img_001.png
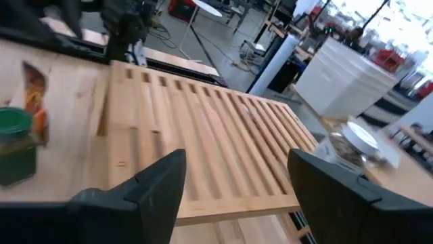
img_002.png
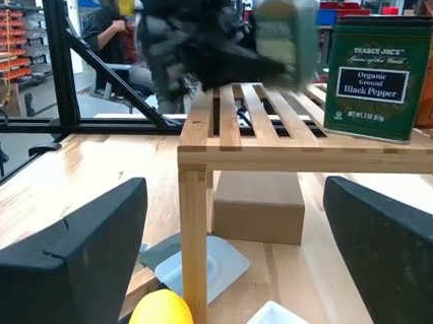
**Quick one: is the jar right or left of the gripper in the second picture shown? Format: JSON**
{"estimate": "right"}

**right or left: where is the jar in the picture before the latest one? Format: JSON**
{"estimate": "left"}

